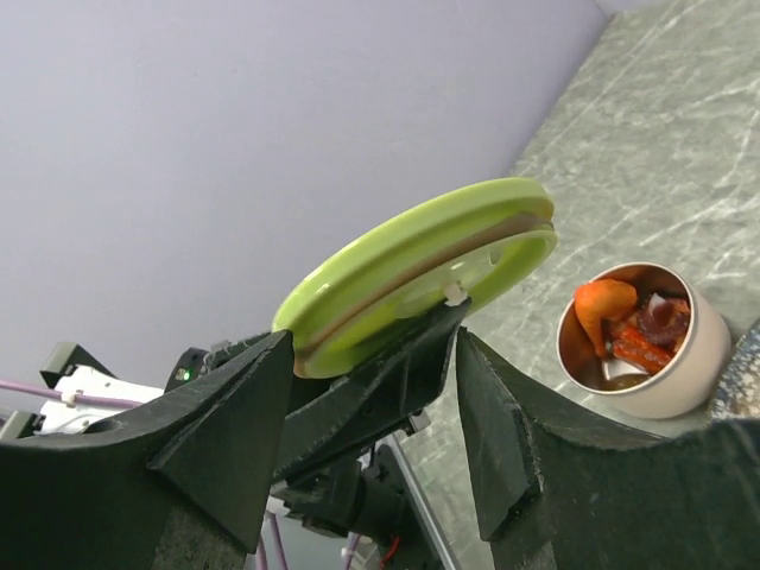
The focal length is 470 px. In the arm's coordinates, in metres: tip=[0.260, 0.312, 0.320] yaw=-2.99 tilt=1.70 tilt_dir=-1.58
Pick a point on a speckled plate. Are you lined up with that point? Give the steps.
Speckled plate: pixel (738, 394)
Where the gripper would land, going straight down: (371, 340)
Gap right in the picture ≈ 0.030 m
Gap up in the picture ≈ 0.100 m (measured in the arm's xy plane; from this camera angle, the point appears below the landing spot)
Picture right, in the arm's axes = (cos(yaw), sin(yaw)) = (cos(-2.99), sin(-2.99)) = (-0.989, -0.151)
Picture up, in the arm's axes = (-sin(yaw), cos(yaw)) = (0.151, -0.989)
Move = gap right · picture right + gap up · picture up = 0.030 · (-0.989, -0.151) + 0.100 · (0.151, -0.989) = (-0.015, -0.103) m
Goal = tip + move = (0.260, 0.312) + (-0.015, -0.103) = (0.245, 0.209) m
Length of the move = √((-0.015)² + (-0.103)²) = 0.104 m
Lined up (within 0.02 m)? 0.104 ≥ 0.02, so no
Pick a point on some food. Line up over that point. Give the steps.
Food: pixel (632, 329)
Where the gripper would land, going straight down: (371, 340)
Gap right in the picture ≈ -0.003 m
Gap up in the picture ≈ 0.174 m
Picture right, in the arm's axes = (cos(yaw), sin(yaw)) = (cos(-2.99), sin(-2.99)) = (-0.989, -0.151)
Picture up, in the arm's axes = (-sin(yaw), cos(yaw)) = (0.151, -0.989)
Move = gap right · picture right + gap up · picture up = -0.003 · (-0.989, -0.151) + 0.174 · (0.151, -0.989) = (0.029, -0.172) m
Goal = tip + move = (0.260, 0.312) + (0.029, -0.172) = (0.289, 0.140) m
Length of the move = √(0.029² + (-0.172)²) = 0.174 m
Lined up before moving (within 0.02 m)? 0.174 ≥ 0.02, so no
